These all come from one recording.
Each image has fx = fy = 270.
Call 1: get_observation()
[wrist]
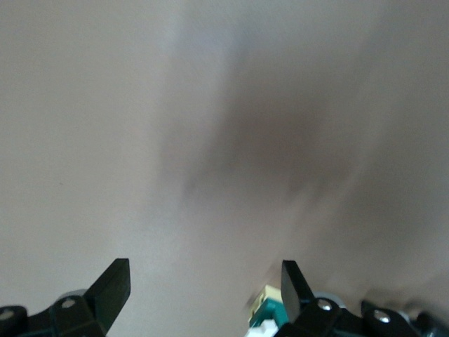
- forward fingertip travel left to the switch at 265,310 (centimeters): 9.6
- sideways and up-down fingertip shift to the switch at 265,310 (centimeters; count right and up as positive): [5.1, -9.3]
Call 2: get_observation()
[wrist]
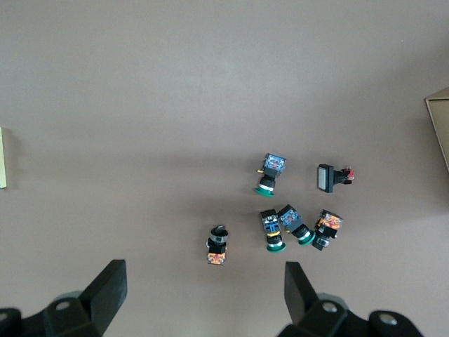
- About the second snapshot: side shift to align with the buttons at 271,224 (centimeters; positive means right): 10.1
